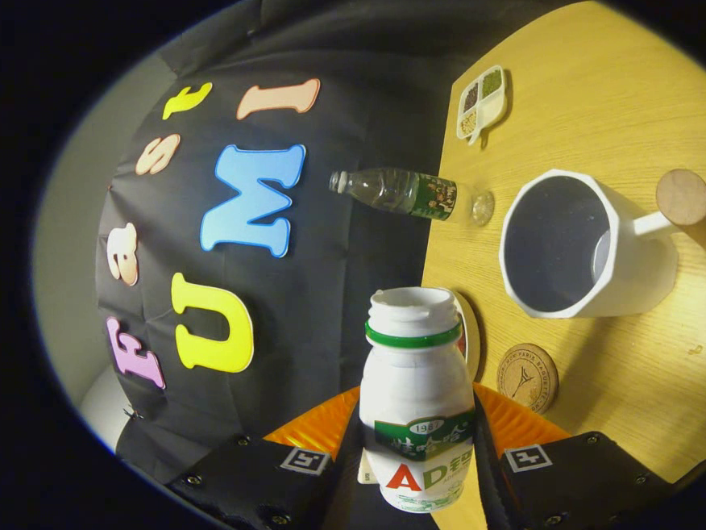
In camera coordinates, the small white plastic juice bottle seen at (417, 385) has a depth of 9 cm.
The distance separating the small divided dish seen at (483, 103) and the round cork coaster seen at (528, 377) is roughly 48 cm.
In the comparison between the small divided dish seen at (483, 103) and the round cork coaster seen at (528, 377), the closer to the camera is the round cork coaster.
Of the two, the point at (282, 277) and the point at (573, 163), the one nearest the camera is the point at (573, 163).
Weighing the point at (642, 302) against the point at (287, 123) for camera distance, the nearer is the point at (642, 302).
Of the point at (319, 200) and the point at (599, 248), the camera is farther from the point at (319, 200).
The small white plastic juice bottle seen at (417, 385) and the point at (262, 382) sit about 78 cm from each other.
